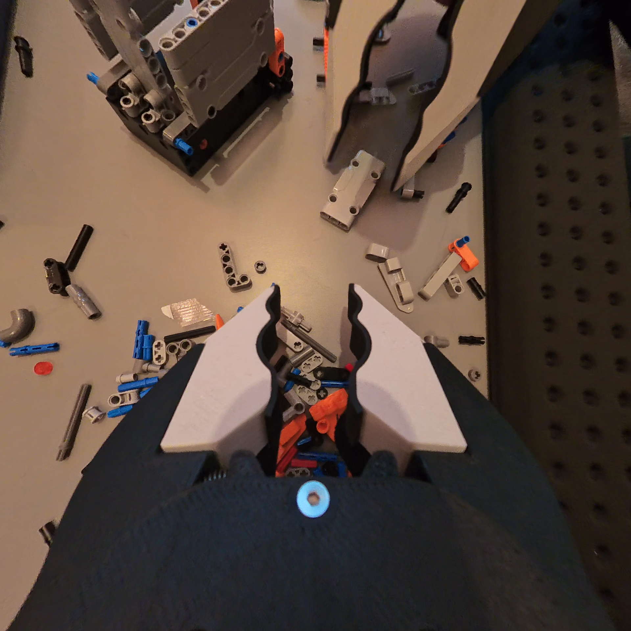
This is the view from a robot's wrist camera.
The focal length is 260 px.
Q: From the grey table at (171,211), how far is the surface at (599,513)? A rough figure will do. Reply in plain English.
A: Straight-line distance, the grey table at (171,211) to the surface at (599,513): 32cm.
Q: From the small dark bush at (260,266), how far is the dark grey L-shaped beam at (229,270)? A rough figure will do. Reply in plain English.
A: Straight-line distance, the small dark bush at (260,266) to the dark grey L-shaped beam at (229,270): 2cm.
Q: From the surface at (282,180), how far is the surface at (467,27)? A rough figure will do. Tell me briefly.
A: Straight-line distance, the surface at (282,180) to the surface at (467,27): 12cm.
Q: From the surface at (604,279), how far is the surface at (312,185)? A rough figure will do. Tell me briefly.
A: Straight-line distance, the surface at (604,279) to the surface at (312,185): 21cm.
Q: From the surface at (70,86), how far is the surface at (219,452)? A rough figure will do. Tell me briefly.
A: Straight-line distance, the surface at (70,86) to the surface at (219,452): 28cm.
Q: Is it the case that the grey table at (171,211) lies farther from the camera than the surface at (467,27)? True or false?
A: True
